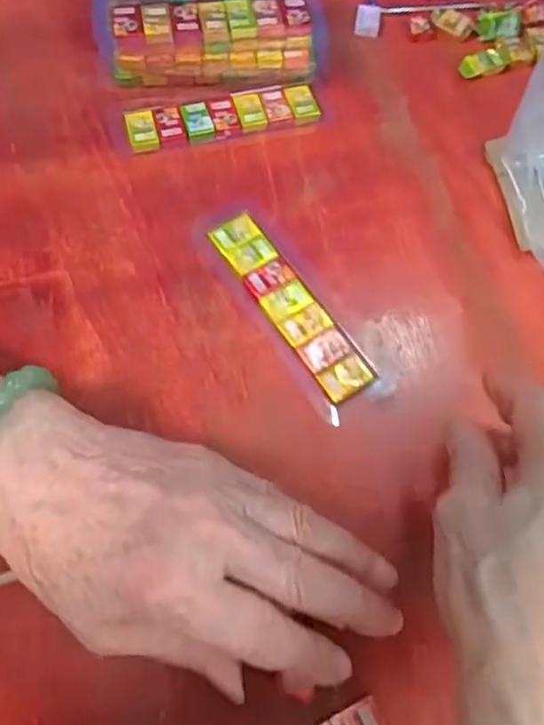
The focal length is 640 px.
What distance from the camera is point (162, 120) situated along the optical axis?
382 millimetres

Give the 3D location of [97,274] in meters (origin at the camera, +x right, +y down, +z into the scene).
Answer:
(-0.093, -0.049, 0.345)

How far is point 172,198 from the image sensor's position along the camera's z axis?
0.372m

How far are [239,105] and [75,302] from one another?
163 mm

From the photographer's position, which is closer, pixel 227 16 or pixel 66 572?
pixel 66 572

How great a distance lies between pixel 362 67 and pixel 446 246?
0.492 ft

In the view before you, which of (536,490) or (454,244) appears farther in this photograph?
(454,244)

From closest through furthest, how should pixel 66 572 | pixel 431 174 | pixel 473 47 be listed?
pixel 66 572
pixel 431 174
pixel 473 47

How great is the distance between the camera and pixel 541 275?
0.359 metres

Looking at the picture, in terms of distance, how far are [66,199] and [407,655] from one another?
0.293m

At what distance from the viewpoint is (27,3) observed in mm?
445

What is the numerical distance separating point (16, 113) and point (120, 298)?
0.155 m

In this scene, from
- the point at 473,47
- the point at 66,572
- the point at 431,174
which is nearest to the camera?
the point at 66,572

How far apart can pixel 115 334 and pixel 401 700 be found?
0.210 meters

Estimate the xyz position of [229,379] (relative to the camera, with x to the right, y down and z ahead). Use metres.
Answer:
(-0.021, 0.007, 0.328)

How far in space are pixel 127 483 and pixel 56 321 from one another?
0.124 m

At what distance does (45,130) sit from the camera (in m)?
0.388

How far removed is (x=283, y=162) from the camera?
383 mm

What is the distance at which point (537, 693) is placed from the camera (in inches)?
7.16

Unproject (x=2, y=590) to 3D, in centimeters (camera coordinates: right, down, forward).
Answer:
(-11.4, 9.5, 28.9)

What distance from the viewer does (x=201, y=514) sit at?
0.234m

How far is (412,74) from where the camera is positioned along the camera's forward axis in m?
0.416

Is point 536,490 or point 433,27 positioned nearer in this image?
point 536,490
